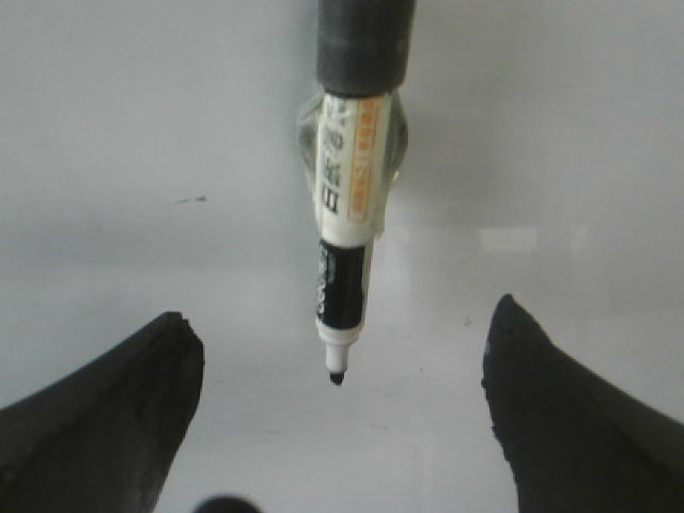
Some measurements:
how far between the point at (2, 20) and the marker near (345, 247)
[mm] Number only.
103
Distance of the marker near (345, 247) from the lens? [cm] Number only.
14
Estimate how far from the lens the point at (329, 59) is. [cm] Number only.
11
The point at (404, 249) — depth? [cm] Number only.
17
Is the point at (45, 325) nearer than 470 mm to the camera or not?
yes
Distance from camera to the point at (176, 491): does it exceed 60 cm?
no
